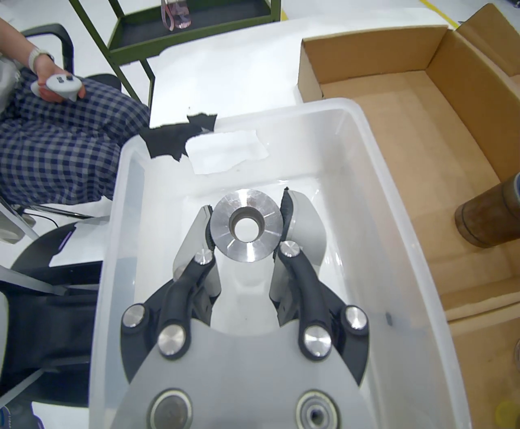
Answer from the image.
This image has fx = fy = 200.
Please estimate the real-world length of the white label, taking its longest visible dimension. (Unit: centimetres) Round it.
7
How far into the scene is the tape, counting from the camera? (Unit: centimetres) Round it.
17
